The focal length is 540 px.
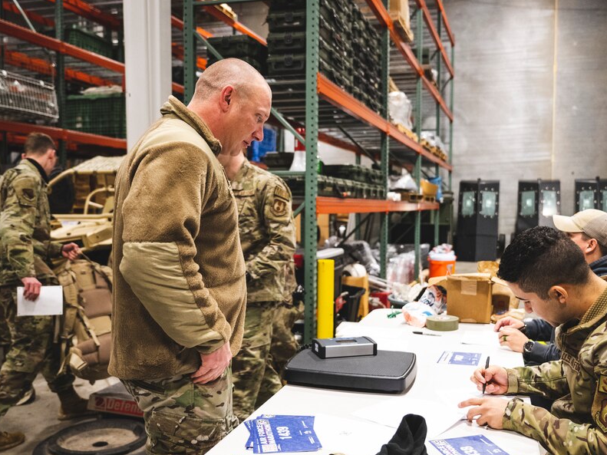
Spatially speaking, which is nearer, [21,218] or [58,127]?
[21,218]

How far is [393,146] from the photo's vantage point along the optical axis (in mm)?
7888

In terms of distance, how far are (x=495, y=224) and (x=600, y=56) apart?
4.25 meters

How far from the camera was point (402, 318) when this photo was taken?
3.04m

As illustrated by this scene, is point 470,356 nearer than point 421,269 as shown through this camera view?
Yes

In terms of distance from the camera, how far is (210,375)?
164cm

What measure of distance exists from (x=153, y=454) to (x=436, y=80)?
8389 millimetres

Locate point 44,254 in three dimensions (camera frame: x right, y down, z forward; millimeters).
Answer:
(-1689, 177, 3644)

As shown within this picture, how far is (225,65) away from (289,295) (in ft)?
6.81

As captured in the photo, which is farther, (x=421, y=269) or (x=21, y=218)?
(x=421, y=269)

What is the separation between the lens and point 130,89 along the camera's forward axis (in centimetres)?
334

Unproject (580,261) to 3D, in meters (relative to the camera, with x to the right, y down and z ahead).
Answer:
(0.79, 0.10, 1.49)

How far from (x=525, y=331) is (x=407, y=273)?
4.06 m

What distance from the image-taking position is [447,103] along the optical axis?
1235 centimetres

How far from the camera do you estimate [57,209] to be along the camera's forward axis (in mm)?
5167

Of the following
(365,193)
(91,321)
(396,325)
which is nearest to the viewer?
(396,325)

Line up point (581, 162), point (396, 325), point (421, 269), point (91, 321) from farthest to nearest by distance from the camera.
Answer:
1. point (581, 162)
2. point (421, 269)
3. point (91, 321)
4. point (396, 325)

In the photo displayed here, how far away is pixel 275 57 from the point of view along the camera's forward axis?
11.3 ft

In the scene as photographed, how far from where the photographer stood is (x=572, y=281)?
58.8 inches

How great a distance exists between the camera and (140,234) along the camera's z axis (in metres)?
1.43

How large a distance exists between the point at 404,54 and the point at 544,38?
7.06 m

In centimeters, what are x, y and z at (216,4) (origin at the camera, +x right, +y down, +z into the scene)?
(-57, -146, 361)

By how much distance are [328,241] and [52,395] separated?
2.85 m
